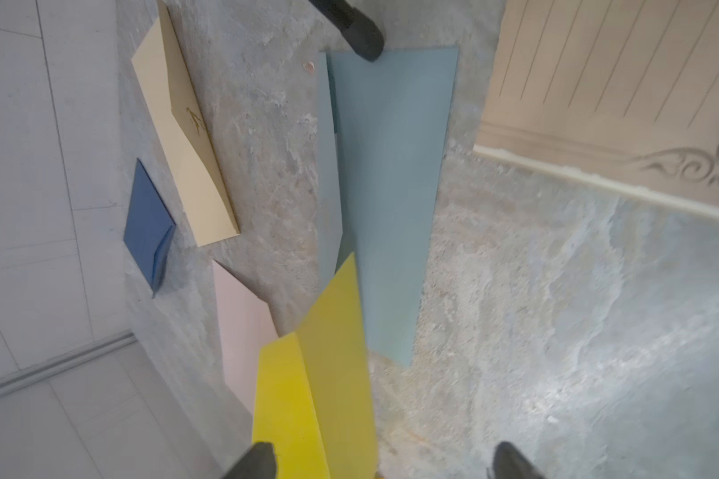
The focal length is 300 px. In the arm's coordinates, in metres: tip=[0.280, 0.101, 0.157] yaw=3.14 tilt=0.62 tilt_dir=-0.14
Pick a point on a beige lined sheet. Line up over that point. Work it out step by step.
Beige lined sheet: at (638, 100)
Spot straight below the gripper: (505, 292)
Error right in the image ≈ 0.045 m
Error up in the image ≈ 0.104 m
Image right, in the arm's axes = (cos(yaw), sin(yaw)) = (cos(3.14), sin(3.14)) = (-1.000, 0.002)
Image up, in the arm's axes = (-sin(yaw), cos(yaw)) = (-0.002, -1.000)
Move = error right × image right + error up × image up = 0.045 × (-1.000, 0.002) + 0.104 × (-0.002, -1.000) = (-0.045, -0.104) m
Target = tip + move = (0.280, 0.101) + (-0.045, -0.104) = (0.235, -0.003) m
Distance to move = √((-0.045)² + (-0.104)²) = 0.113 m
Lined up before the move (within 0.02 m)? 0.113 ≥ 0.02, so no
